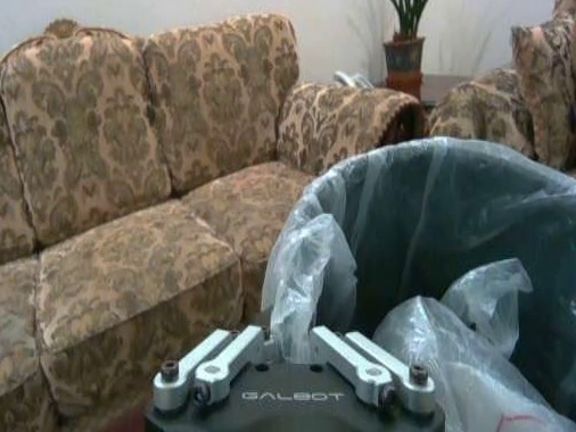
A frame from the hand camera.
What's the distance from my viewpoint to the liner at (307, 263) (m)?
0.216 metres
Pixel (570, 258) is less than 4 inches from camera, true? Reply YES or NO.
NO
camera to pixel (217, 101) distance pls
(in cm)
165.7 centimetres
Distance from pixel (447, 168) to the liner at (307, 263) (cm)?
13.2 centimetres
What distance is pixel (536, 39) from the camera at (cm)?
129.1 centimetres
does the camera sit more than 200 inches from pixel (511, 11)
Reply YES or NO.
NO
